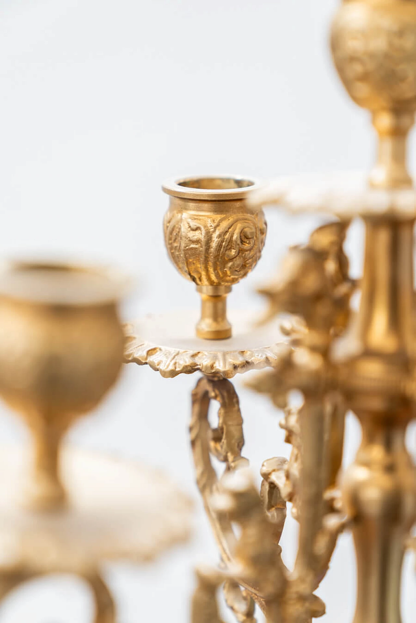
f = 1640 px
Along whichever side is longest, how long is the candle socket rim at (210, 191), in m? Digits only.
0.035
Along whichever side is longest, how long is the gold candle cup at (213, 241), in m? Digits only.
0.058
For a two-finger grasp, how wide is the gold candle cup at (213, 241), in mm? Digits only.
35
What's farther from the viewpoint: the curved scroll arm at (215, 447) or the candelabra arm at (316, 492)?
curved scroll arm
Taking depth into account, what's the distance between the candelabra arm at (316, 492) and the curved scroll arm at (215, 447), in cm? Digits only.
14.5
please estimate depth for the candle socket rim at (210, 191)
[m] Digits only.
0.578
